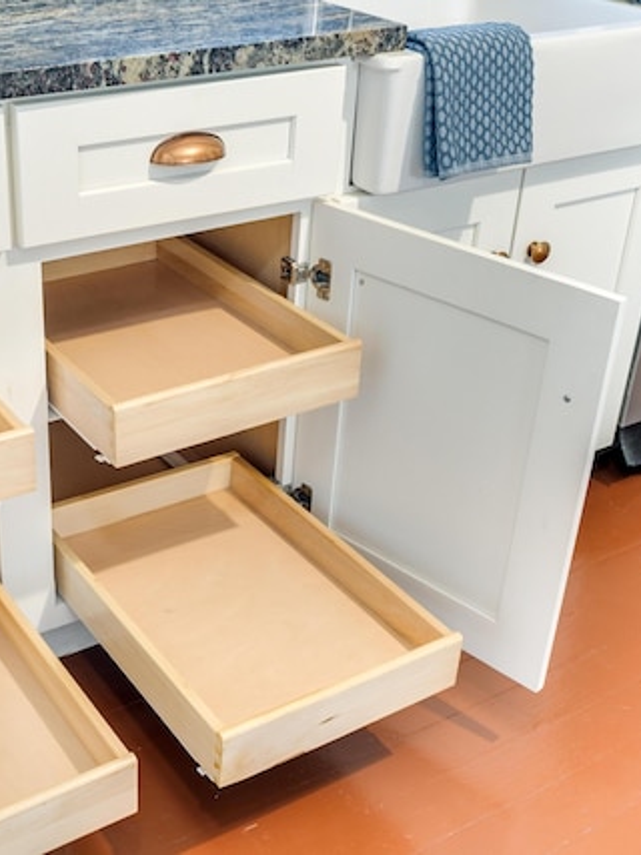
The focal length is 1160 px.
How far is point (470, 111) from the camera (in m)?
1.534
